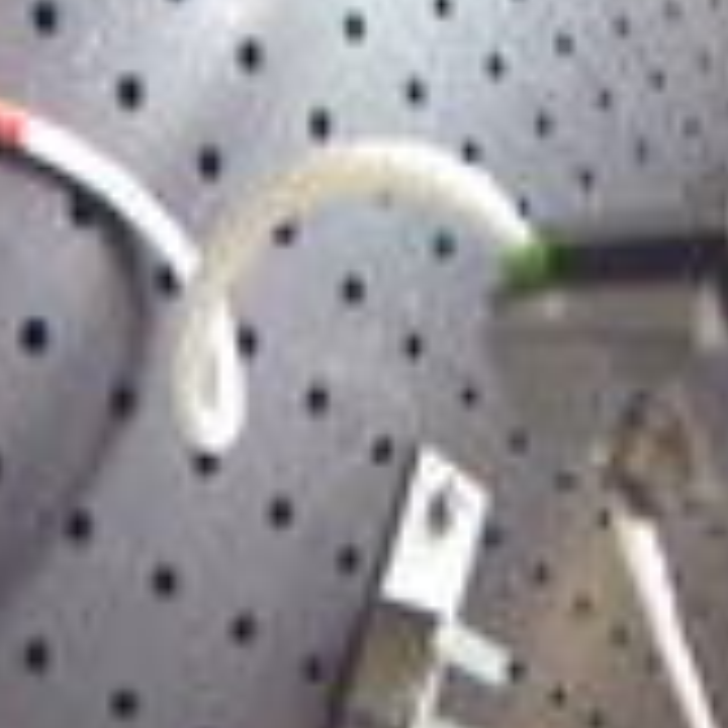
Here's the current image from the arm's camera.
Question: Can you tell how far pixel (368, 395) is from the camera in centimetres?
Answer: 26 cm

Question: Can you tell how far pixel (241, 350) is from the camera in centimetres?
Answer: 25 cm

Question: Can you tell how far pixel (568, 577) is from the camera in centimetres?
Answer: 32 cm

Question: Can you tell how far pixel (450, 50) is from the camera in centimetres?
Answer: 28 cm

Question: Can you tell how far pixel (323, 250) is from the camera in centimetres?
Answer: 25 cm

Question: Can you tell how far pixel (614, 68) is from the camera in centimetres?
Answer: 33 cm

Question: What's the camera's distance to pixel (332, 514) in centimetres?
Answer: 26 cm

